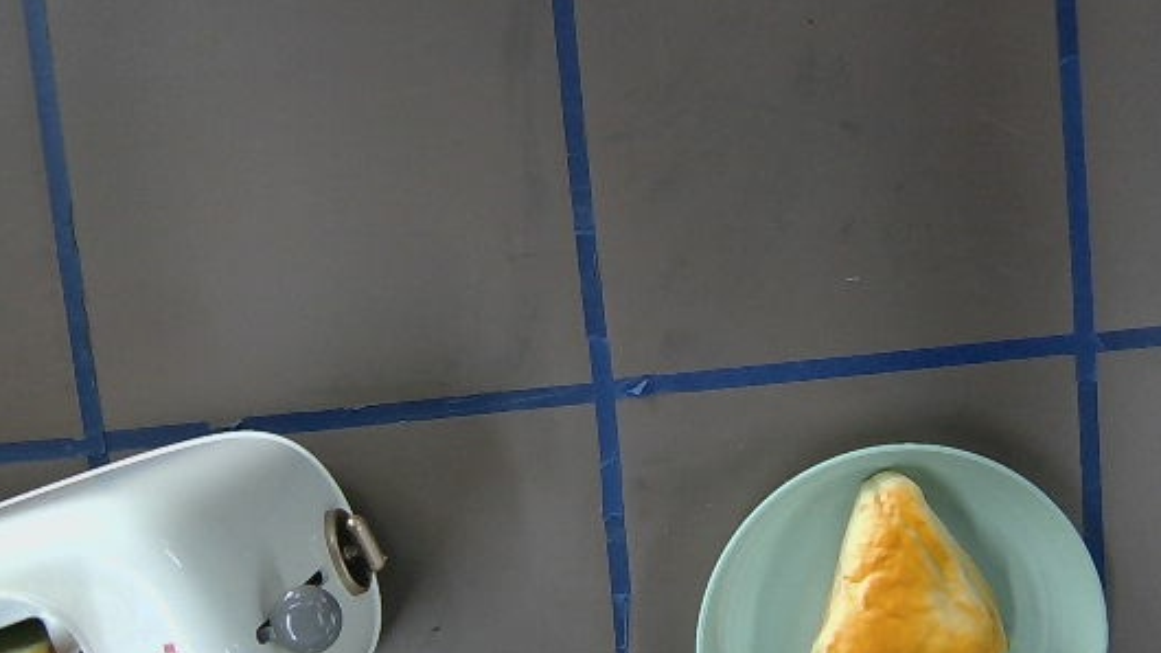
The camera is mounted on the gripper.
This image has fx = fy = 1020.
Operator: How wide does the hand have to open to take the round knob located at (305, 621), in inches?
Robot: 1in
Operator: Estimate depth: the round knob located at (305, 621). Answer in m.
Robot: 0.35m
